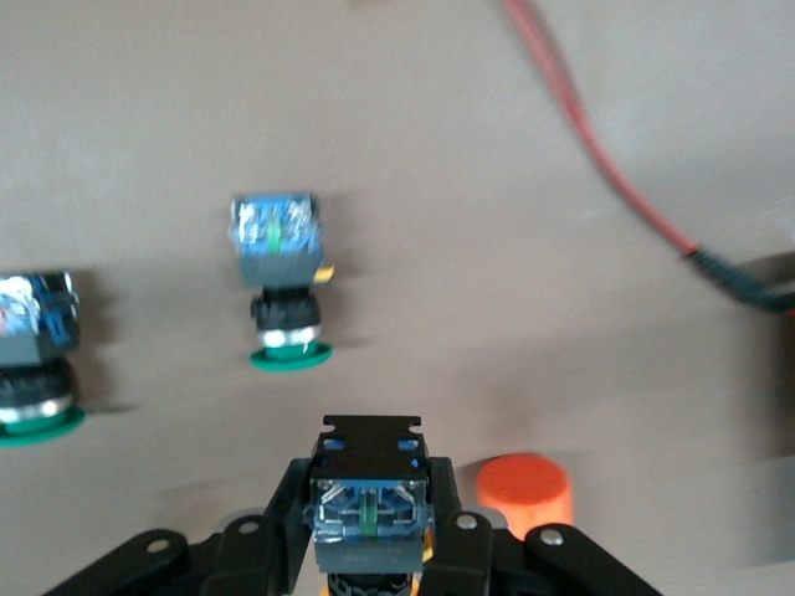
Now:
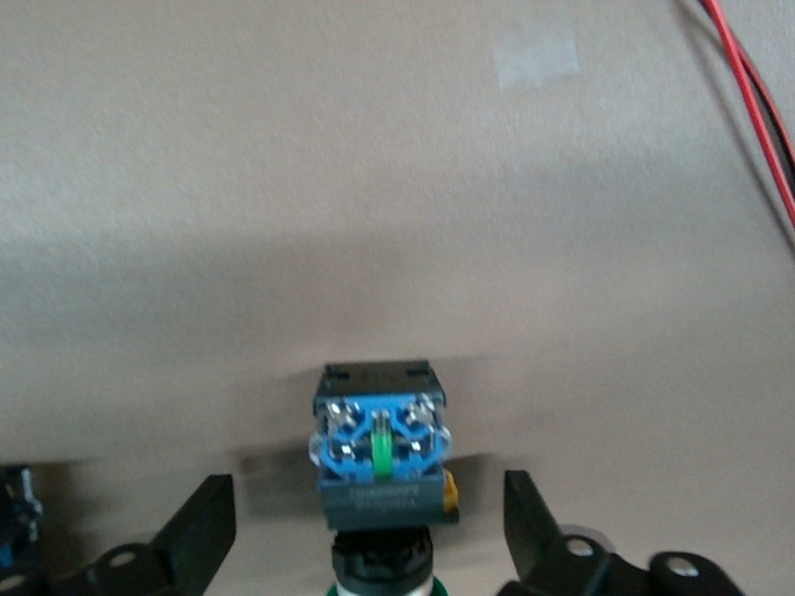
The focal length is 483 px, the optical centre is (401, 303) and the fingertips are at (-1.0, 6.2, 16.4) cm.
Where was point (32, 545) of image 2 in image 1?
[74, 320]
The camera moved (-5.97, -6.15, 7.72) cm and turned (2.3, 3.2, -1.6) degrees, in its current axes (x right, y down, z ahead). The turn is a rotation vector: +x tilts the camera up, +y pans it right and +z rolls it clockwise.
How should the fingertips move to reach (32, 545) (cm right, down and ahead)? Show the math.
Same point in image 1: (74, 320)
Lens distortion: small
With the camera's turn undone = (74, 320) rotated by (-2.3, -3.2, 1.6) degrees = (32, 331)
Shift in y = 331 - 545 = -214 px
Pixels from centre = 331 - 303 = 28 px
Depth = (focal length * move down - pixels from centre * move ahead) / shift = (483 * (-6.15) - 28 * 7.72) / (-214) = (-2970.45 - 216.16) / (-214) = -3186.61 / (-214) = 14.9 cm
Right of the camera = (x - centre x) * depth / focal length = (32 - 401) * 14.9 / 483 = -11.4 cm
Down from the camera = (y - centre y) * depth / focal length = (545 - 303) * 14.9 / 483 = 7.5 cm
From the fingertips = (right, down, depth) - fingertips = (-11.4, 7.5, 14.9) - (-1.0, 6.2, 16.4) = (-10.4, 1.3, -1.5) cm
Is that point where the fingertips would close? no
